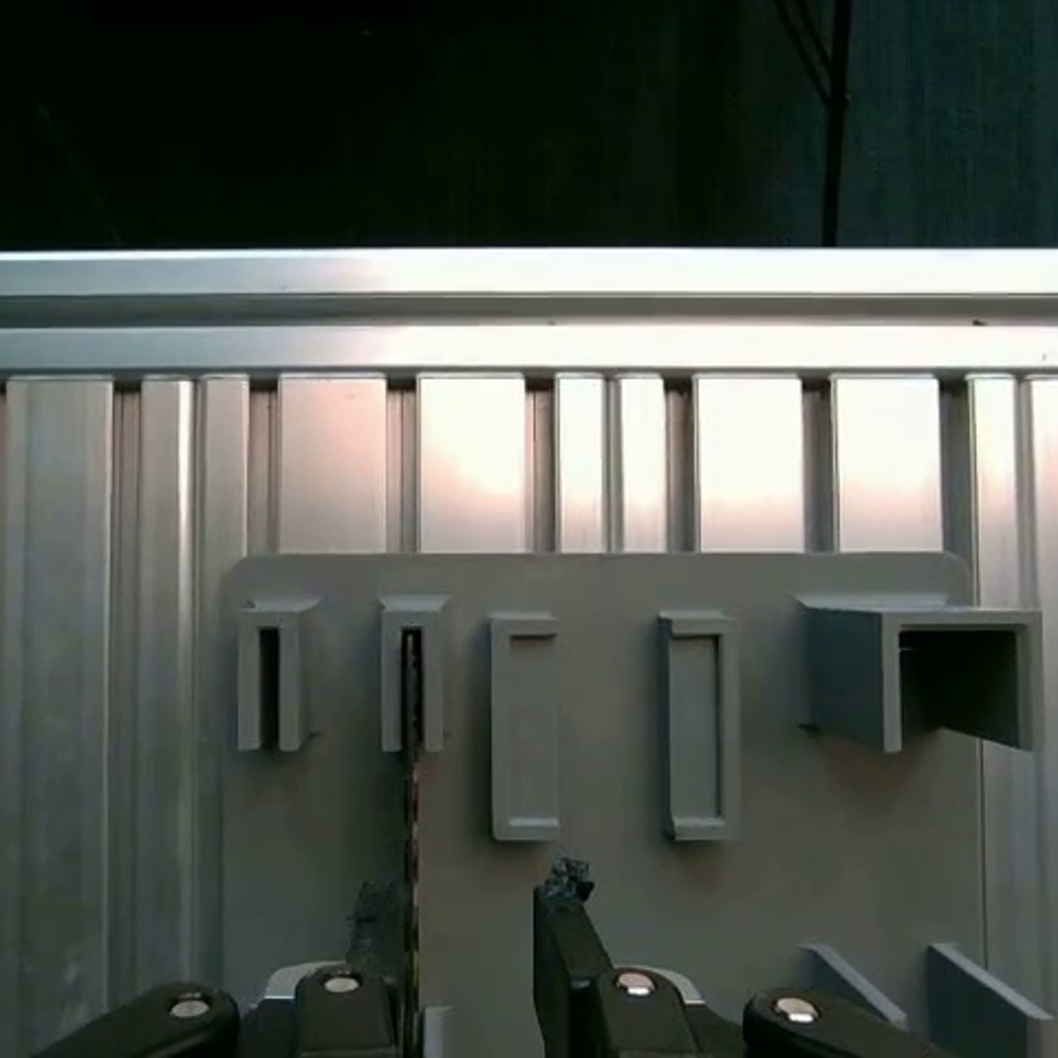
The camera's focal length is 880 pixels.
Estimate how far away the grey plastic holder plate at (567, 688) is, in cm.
24.5
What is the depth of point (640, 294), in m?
0.251
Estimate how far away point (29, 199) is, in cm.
108.8
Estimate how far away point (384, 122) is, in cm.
109.0
